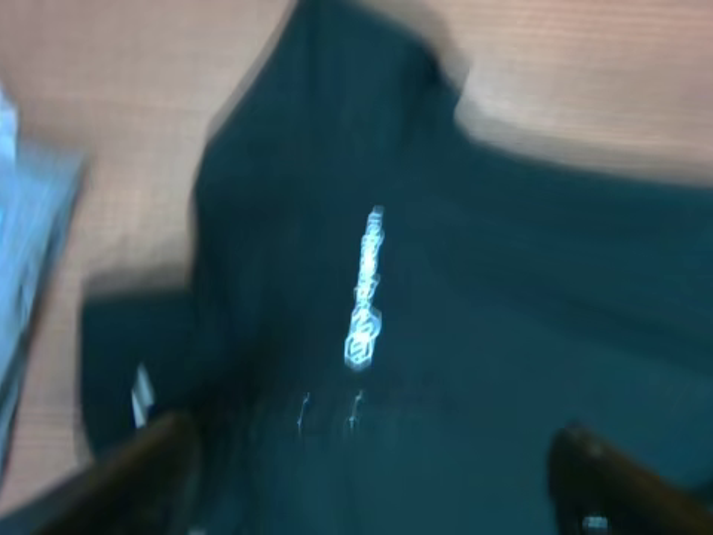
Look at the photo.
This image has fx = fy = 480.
Compute the depth of the surface at [357, 228] in camera coordinates. (Unit: inches) A rough figure will do.
14 in
What's the camera depth reading for the surface at [329, 171]? (Unit: inches) A rough figure will do.
14 in
Checking: how far is the surface at [536, 299] from my camera right now? (Unit: inches) A rough figure will do.
15 in
i need the depth for the surface at [531, 179]
(Unit: inches) A rough figure will do.
15 in
How far away does the surface at [357, 128] sit from the point where this was shot? (Unit: inches) A rough figure will do.
14 in
depth from camera for the surface at [520, 462]
(Unit: inches) A rough figure will do.
15 in
